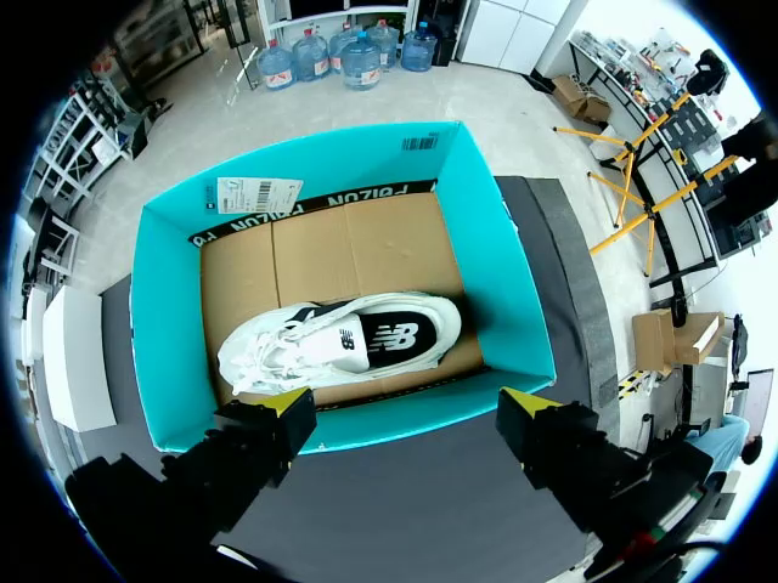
What's the actual width across the sneaker? Answer in a sentence.

The width across the sneaker works out to 3.0 inches.

Using depth, how far is the sneaker near (384, 334) from the paper tag near (241, 194)? Answer in a sentence.

A string stretched from the sneaker near (384, 334) to the paper tag near (241, 194) would measure 9.7 inches.

Please tell me the depth of the sneaker as seen from the camera. Answer in a sentence.

In camera coordinates, the sneaker has a depth of 11.0 inches.

